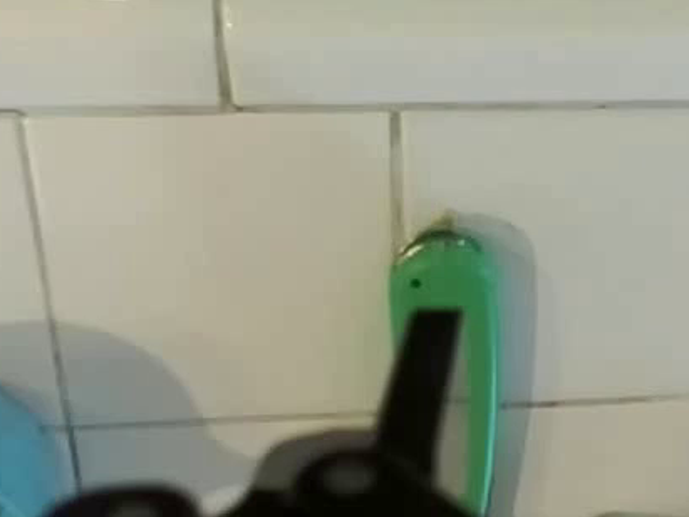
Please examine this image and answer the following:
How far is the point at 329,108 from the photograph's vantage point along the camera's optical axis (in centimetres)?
38.4

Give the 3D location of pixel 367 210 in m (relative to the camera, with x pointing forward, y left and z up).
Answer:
(0.398, -0.008, 0.015)

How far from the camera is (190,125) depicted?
1.274ft

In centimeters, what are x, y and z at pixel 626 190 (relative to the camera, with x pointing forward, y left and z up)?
(39.1, -9.1, 2.2)

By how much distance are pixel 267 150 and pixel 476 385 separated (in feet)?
0.332

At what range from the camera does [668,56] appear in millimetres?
371

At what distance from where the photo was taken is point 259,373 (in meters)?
0.426

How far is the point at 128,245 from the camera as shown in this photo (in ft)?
1.335

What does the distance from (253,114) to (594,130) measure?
0.106m

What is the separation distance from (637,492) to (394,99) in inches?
6.88

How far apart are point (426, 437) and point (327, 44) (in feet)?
0.861

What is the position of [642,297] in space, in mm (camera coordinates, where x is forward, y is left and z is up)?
(408, -101, -14)

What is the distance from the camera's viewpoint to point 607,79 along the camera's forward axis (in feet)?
1.230

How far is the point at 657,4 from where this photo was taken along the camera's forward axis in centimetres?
36.7

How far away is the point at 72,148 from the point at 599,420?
0.197 metres

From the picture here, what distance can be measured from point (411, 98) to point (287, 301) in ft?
0.265

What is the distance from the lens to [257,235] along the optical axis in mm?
404

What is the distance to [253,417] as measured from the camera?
0.434m
